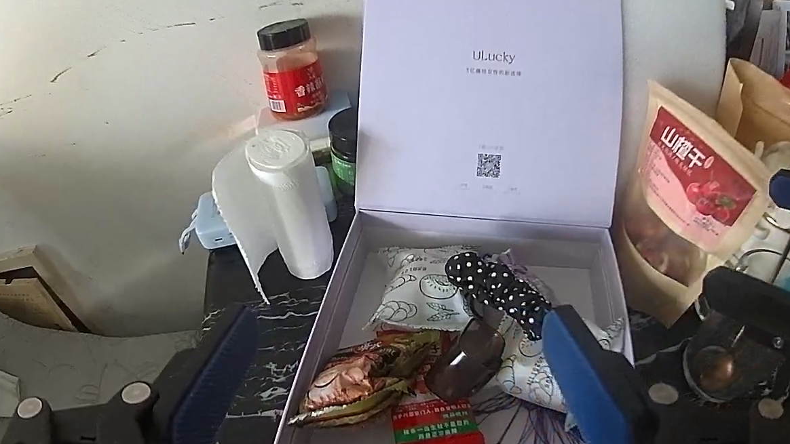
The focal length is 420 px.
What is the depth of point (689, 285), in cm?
28.1
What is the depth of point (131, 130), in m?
0.491
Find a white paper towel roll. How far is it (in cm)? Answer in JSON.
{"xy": [291, 211], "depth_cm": 33.1}
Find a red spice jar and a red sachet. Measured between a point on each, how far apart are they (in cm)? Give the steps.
Red spice jar: at (291, 69), depth ≈ 44.2 cm
Red sachet: at (437, 432), depth ≈ 24.3 cm
Gap across the image ≈ 32.9 cm
Depth gap = 44.2 - 24.3 = 19.9 cm
Distance = √(gap across the image² + depth gap²) = √(32.9² + 19.9²) = 38.5 cm
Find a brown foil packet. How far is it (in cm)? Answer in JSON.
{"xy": [355, 384], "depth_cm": 24.0}
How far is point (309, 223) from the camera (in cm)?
34.8
